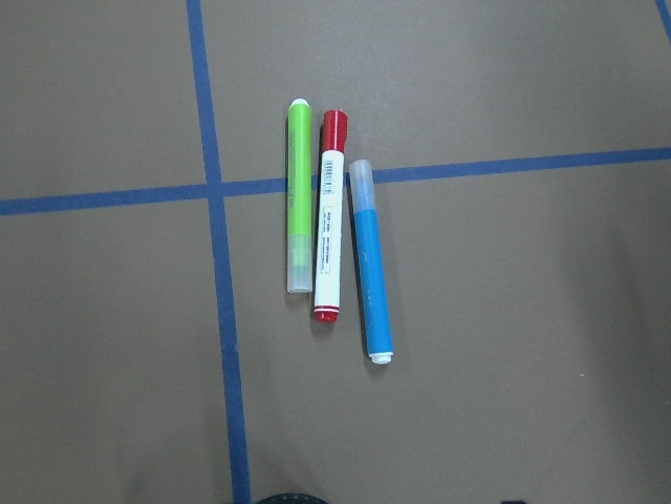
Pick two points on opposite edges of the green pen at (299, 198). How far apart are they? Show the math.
True size ≈ 13.2 cm
Opposite edges: (299, 99), (299, 292)
Apparent size = 292 − 99 = 193 px
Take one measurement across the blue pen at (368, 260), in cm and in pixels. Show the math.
True size ≈ 13.4 cm
Opposite edges: (357, 161), (381, 363)
Apparent size = √((381 − 357)² + (363 − 161)²) = 203 px
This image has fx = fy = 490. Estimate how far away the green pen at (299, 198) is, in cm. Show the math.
Distance = focal length × true size / apparent size = 490 × 13.2 / 193 = 33.5 cm
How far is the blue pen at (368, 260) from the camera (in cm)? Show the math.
Distance = focal length × true size / apparent size = 490 × 13.4 / 203 = 32.3 cm
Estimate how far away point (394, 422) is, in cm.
29.8
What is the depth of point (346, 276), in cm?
31.9
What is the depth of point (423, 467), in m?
0.294
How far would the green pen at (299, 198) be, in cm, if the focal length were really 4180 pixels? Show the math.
Distance = focal length × true size / apparent size = 4180 × 13.2 / 193 = 285.9 cm
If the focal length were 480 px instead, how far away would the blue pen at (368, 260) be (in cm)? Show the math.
Distance = focal length × true size / apparent size = 480 × 13.4 / 203 = 31.7 cm
